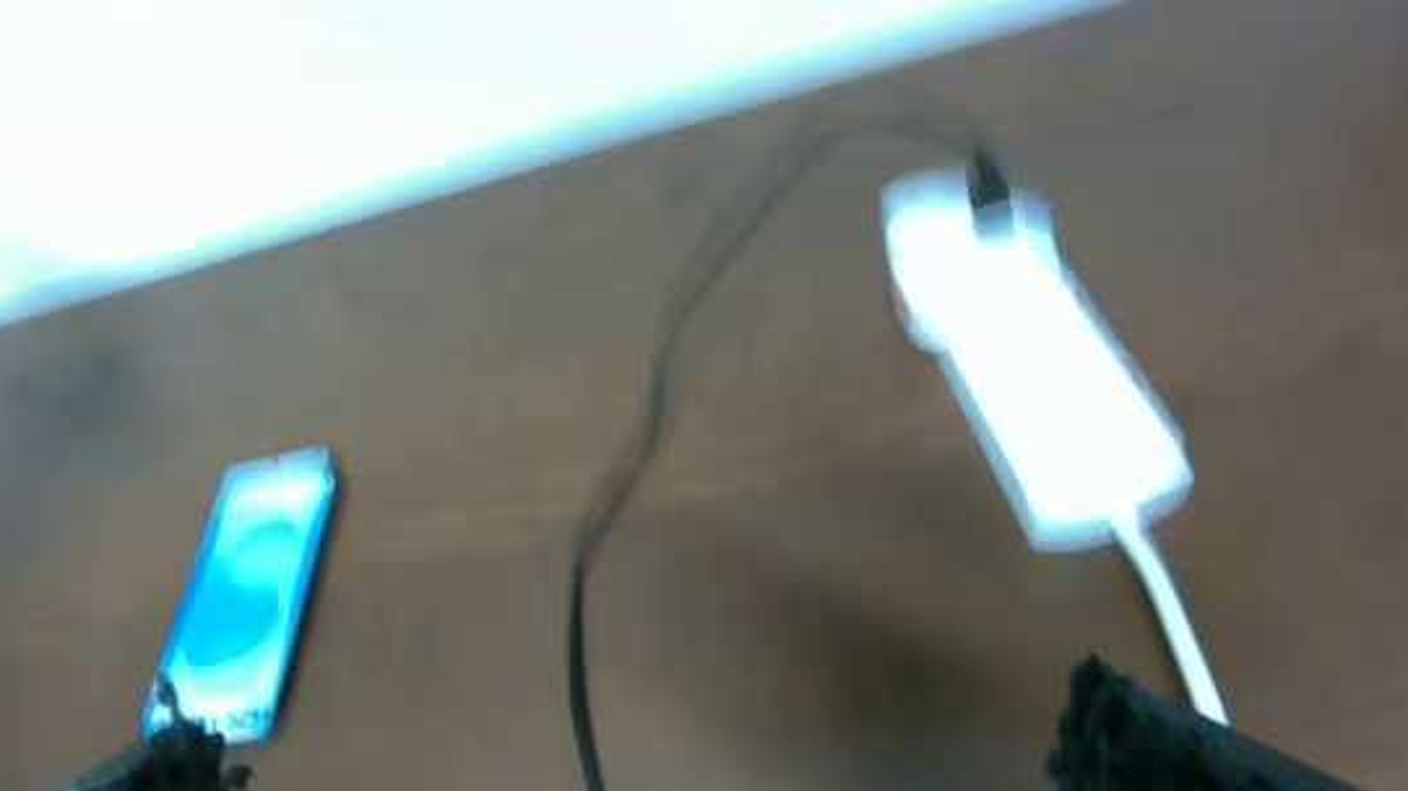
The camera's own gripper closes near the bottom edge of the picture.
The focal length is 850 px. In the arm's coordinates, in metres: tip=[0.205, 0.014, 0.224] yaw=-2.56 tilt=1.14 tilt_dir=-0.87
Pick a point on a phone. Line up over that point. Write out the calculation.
Phone: at (227, 659)
Where the gripper would land: below the picture
Gap right in the picture: about -0.246 m
Gap up in the picture: about 0.155 m
Picture right, in the arm's axes = (cos(yaw), sin(yaw)) = (cos(-2.56), sin(-2.56)) = (-0.836, -0.549)
Picture up, in the arm's axes = (-sin(yaw), cos(yaw)) = (0.549, -0.836)
Move = gap right * picture right + gap up * picture up = -0.246 * (-0.836, -0.549) + 0.155 * (0.549, -0.836) = (0.291, 0.005) m
Target = tip + move = (0.205, 0.014) + (0.291, 0.005) = (0.496, 0.019) m
Distance to move = sqrt(0.291^2 + 0.005^2) = 0.291 m
Lined up before moving (within 0.02 m)? 0.291 >= 0.02, so no
